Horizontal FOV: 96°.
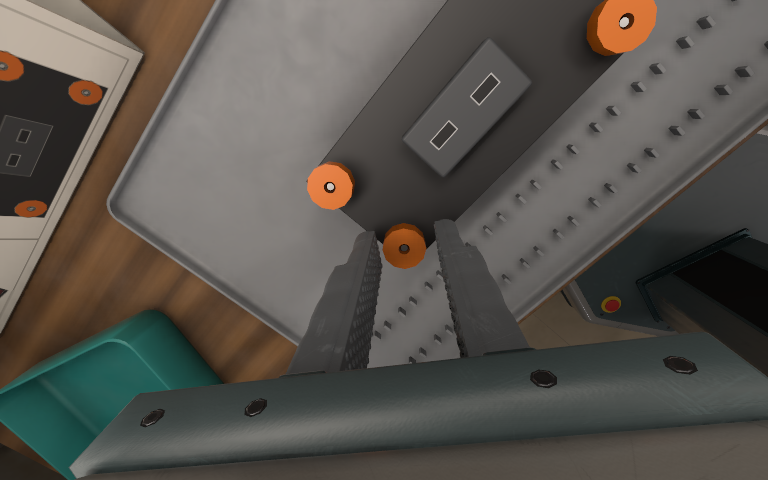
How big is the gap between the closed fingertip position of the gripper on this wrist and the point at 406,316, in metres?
0.159

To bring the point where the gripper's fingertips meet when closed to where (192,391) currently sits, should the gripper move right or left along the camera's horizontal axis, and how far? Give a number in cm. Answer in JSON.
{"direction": "left", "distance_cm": 5.9}

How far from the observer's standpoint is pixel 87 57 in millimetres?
252

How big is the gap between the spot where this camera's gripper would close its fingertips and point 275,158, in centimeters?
15.8

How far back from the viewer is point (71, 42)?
24.0 cm

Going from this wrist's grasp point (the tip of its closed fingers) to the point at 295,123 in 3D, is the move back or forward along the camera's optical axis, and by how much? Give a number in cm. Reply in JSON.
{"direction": "forward", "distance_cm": 8.0}

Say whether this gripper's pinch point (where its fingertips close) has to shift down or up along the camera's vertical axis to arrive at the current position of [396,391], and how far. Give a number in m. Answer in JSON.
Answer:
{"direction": "down", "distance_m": 0.028}

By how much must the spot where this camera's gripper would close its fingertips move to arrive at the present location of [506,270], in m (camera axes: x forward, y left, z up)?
(0.117, -0.100, -0.026)

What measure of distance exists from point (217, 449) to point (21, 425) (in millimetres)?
501

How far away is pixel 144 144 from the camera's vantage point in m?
0.292

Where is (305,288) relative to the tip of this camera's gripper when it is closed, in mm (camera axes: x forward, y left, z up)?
(136, 92, -45)

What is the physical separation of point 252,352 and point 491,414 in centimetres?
37.1

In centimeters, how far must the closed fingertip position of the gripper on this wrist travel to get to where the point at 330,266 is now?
14.3

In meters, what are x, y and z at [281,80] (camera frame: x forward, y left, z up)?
(0.276, 0.081, 0.127)

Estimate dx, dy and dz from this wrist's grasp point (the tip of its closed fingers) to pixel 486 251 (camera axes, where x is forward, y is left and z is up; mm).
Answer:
(111, -80, -8)

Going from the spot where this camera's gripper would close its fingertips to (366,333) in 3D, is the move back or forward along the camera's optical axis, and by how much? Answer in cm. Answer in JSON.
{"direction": "back", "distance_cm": 7.0}

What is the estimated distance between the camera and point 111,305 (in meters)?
0.369

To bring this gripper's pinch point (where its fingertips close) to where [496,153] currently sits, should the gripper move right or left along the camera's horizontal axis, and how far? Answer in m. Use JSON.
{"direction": "right", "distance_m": 0.050}

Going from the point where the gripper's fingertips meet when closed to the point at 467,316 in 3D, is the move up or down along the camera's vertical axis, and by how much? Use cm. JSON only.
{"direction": "down", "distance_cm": 2.1}

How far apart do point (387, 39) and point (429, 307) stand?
0.236m
